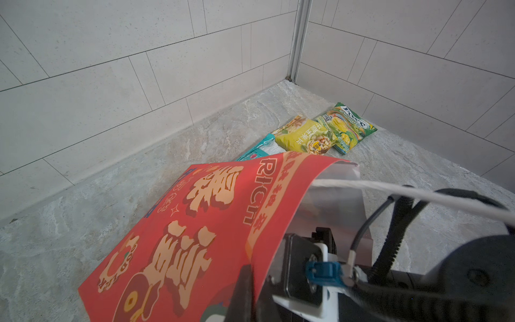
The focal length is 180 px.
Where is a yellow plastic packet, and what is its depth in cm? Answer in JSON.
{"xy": [304, 135], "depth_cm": 47.6}
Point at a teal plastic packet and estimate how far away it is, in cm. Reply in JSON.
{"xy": [267, 148], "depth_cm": 46.9}
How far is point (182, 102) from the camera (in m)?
0.505
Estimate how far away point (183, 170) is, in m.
0.426
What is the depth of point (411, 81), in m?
0.520
